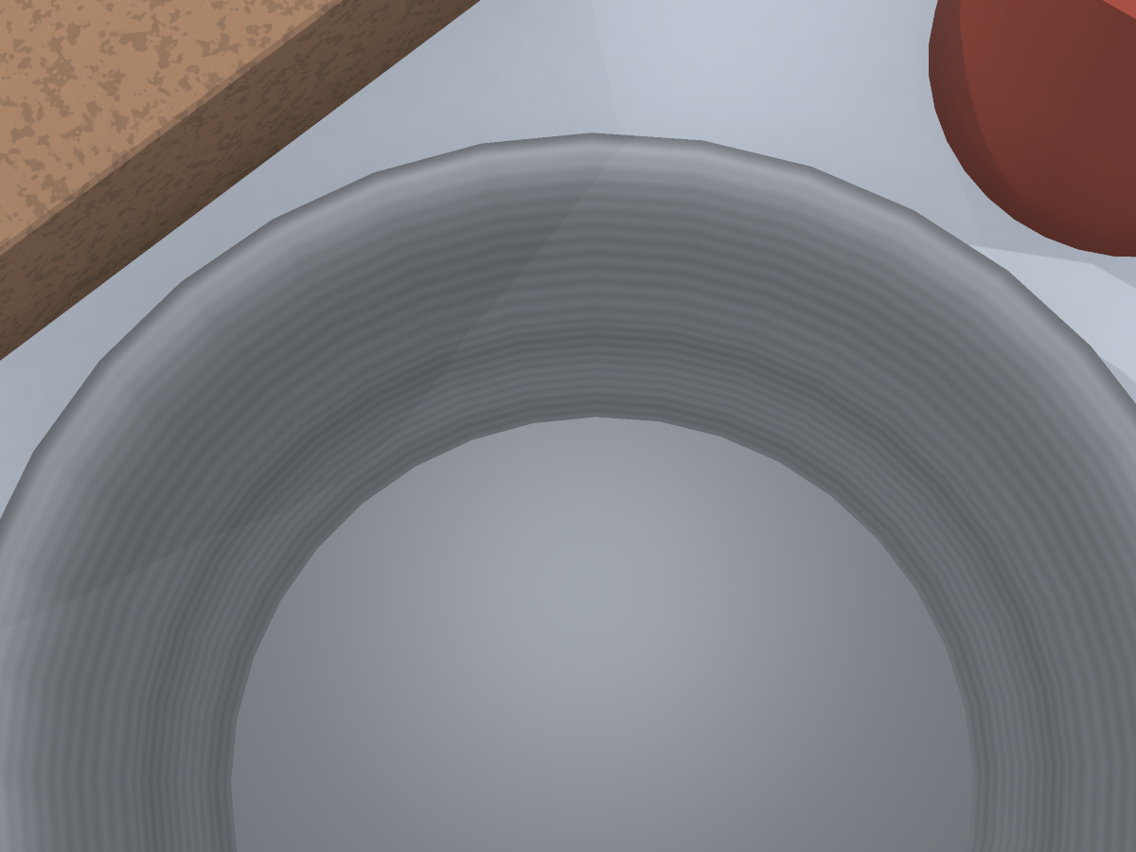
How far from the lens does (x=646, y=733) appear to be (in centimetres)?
60.9

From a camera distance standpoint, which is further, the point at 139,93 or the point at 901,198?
the point at 901,198

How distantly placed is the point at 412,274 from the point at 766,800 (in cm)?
9.9

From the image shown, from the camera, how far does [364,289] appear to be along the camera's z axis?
616mm

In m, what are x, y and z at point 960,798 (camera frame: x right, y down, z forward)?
(0.060, 0.057, 0.606)

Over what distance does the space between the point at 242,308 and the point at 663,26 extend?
0.085 meters

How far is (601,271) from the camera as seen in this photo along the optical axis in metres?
0.618

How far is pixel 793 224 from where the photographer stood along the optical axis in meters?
0.617

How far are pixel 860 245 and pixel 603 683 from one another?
0.079m

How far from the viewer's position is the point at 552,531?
61.6 cm

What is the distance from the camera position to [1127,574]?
605 mm

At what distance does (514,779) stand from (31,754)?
0.242 feet

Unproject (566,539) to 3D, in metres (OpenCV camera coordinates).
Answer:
(0.000, 0.018, 0.616)

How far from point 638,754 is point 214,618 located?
0.069 m

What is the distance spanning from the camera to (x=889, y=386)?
615 mm

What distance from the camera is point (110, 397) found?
1.999ft

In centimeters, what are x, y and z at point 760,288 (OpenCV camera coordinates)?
(3.0, -2.2, 61.7)

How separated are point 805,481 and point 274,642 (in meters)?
0.087

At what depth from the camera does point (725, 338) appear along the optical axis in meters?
0.618
